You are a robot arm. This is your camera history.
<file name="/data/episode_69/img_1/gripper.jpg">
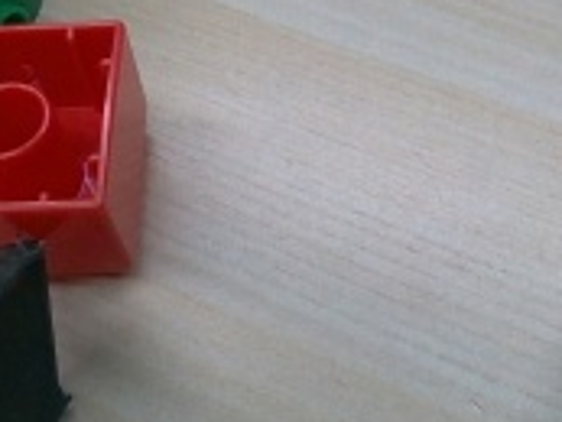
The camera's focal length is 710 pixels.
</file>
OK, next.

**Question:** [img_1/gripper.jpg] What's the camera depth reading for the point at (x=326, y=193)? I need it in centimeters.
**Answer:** 11.7 cm.

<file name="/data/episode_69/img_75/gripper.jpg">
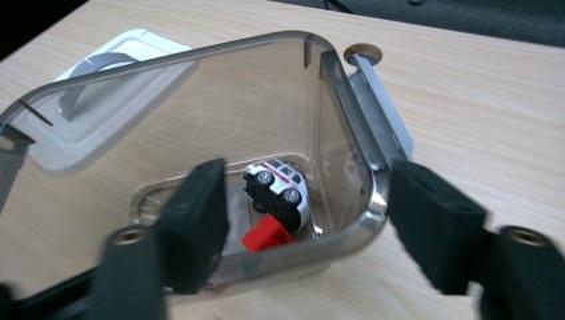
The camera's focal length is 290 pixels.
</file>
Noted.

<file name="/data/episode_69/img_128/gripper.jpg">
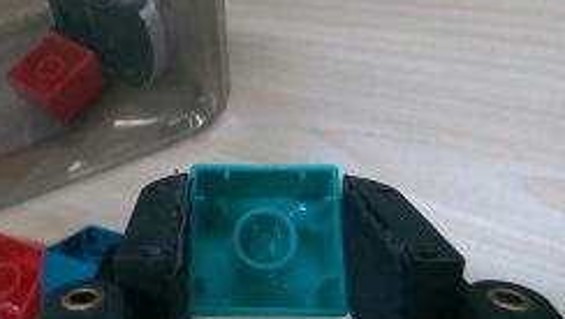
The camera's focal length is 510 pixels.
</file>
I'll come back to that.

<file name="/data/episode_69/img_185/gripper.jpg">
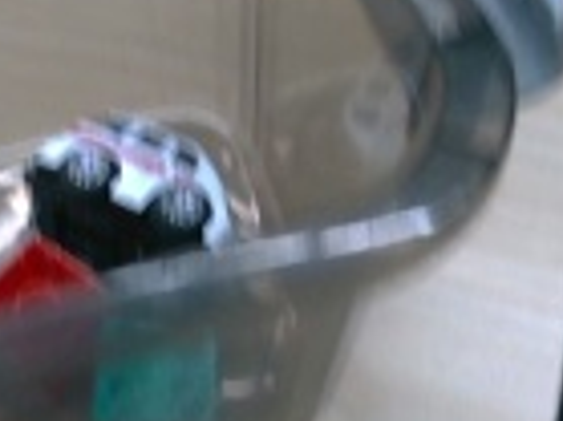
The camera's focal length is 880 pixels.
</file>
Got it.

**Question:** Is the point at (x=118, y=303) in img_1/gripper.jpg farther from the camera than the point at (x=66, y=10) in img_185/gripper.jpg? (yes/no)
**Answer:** No.

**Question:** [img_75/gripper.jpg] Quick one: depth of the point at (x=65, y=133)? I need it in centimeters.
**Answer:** 23.3 cm.

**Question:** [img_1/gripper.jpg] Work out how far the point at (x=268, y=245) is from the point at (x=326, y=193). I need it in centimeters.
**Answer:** 1.3 cm.

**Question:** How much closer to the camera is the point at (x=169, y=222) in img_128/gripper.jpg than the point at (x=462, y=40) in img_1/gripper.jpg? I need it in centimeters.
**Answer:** 5.2 cm.

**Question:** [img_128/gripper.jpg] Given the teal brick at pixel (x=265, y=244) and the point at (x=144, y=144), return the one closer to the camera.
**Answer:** The teal brick at pixel (x=265, y=244).

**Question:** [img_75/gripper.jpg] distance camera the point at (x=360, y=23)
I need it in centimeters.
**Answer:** 41.9 cm.

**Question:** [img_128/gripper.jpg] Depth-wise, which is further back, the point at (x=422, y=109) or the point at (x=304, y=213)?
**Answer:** The point at (x=422, y=109).

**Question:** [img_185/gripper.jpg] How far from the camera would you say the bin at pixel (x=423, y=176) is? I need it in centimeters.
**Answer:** 13.2 cm.

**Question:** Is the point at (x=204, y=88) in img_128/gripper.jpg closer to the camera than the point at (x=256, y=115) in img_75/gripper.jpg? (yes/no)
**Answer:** Yes.

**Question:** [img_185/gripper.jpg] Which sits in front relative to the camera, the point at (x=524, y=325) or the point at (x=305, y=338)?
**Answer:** The point at (x=305, y=338).

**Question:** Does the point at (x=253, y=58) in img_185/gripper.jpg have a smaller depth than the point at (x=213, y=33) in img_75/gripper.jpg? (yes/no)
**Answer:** Yes.

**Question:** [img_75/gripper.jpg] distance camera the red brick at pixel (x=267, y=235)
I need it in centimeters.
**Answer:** 21.7 cm.

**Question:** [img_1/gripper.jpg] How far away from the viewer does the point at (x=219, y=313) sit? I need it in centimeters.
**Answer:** 10.7 cm.

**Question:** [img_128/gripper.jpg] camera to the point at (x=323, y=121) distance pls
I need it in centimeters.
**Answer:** 23.2 cm.

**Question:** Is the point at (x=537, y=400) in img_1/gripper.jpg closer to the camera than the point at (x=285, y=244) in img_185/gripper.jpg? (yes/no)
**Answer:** Yes.

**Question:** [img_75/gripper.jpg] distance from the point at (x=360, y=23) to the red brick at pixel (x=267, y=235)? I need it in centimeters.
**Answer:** 34.8 cm.

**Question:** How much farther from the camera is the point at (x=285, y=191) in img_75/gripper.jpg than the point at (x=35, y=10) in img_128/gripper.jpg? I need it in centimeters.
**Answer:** 9.9 cm.

